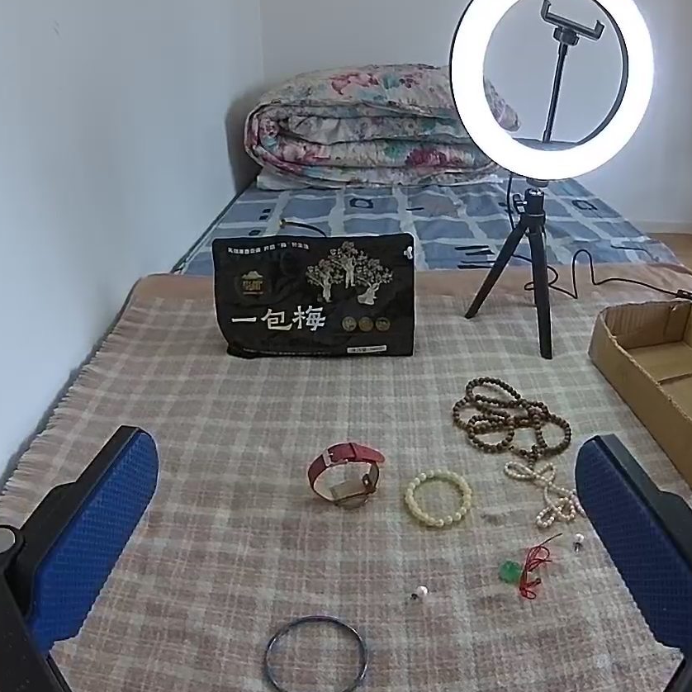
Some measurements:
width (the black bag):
14.3 centimeters
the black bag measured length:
23.4 centimeters
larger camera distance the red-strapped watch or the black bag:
the black bag
